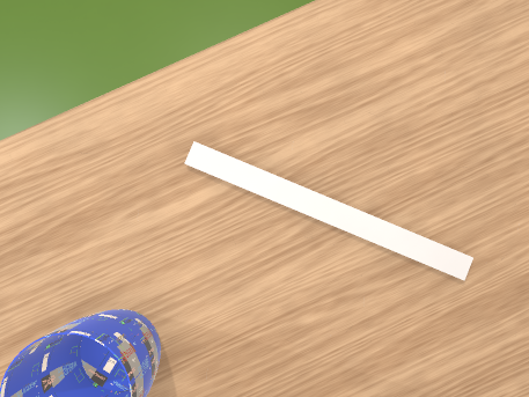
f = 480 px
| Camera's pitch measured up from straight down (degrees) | 2 |
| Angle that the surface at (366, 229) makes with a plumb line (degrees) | 90 |
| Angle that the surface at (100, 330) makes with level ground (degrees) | 89 |
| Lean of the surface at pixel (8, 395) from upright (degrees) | 0 |
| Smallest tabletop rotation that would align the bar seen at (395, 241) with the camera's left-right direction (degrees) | 23 |
